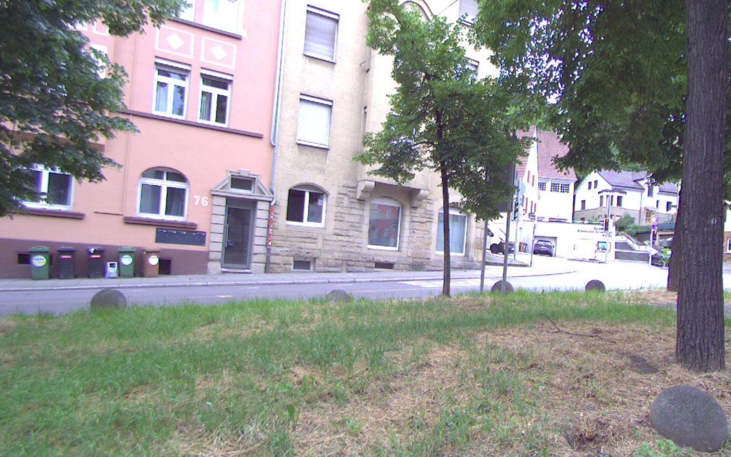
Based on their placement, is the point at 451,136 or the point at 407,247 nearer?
the point at 451,136

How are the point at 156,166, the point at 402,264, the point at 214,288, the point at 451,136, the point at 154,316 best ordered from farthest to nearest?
1. the point at 402,264
2. the point at 156,166
3. the point at 214,288
4. the point at 451,136
5. the point at 154,316

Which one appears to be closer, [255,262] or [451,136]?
[451,136]

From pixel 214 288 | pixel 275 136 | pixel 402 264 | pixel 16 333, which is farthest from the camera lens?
pixel 402 264

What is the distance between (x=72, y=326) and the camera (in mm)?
5670

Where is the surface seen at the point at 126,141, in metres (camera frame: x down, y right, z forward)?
(-2.62, -7.52, 16.11)

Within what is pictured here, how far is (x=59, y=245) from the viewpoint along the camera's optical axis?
14.8 meters

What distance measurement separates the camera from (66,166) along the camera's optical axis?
601cm

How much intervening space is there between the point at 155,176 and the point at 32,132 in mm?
11805

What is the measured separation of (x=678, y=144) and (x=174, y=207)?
15745mm

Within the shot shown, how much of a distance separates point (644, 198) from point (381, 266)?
63208 mm

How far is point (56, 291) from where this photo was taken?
1181cm

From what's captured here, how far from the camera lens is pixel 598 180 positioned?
2771 inches

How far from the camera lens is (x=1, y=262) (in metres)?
14.7

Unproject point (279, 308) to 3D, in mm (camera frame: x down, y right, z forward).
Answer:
(1121, -1246, 7147)

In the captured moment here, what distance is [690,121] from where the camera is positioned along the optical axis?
4728 millimetres

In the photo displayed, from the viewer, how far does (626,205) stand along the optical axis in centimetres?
6818

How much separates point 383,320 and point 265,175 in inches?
498

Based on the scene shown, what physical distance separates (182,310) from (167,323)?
3.72 ft

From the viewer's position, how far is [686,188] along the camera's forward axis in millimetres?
4718

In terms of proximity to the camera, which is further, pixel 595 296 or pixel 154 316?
pixel 595 296

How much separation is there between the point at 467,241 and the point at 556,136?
15107mm

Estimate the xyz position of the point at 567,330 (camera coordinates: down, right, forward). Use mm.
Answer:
(1227, 2525, 5810)
